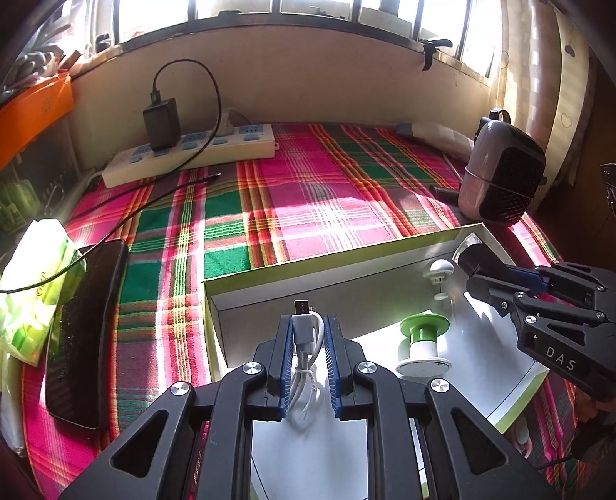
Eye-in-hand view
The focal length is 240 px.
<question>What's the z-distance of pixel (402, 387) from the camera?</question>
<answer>Approximately 7.0 cm</answer>
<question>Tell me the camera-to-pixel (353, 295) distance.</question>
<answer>Approximately 16.4 cm</answer>
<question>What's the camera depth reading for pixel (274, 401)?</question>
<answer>Approximately 6.6 cm</answer>
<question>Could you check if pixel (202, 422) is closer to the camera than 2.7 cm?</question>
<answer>No</answer>
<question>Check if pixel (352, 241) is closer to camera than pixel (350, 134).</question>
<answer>Yes</answer>
